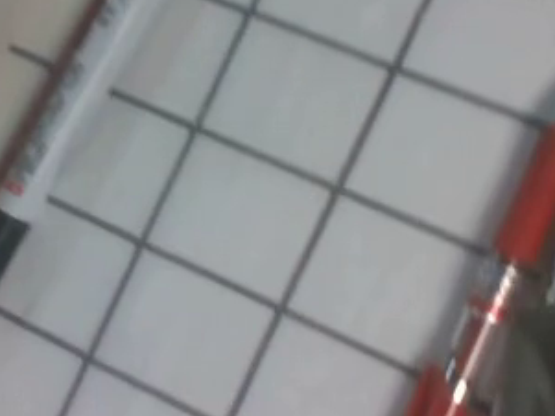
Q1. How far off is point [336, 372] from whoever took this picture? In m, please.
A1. 0.33

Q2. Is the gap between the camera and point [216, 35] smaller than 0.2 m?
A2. No

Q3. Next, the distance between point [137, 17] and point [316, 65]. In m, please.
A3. 0.06

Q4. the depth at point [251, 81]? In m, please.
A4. 0.34

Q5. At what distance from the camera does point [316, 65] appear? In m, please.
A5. 0.33

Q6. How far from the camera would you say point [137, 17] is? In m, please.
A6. 0.33

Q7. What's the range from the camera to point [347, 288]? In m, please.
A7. 0.32

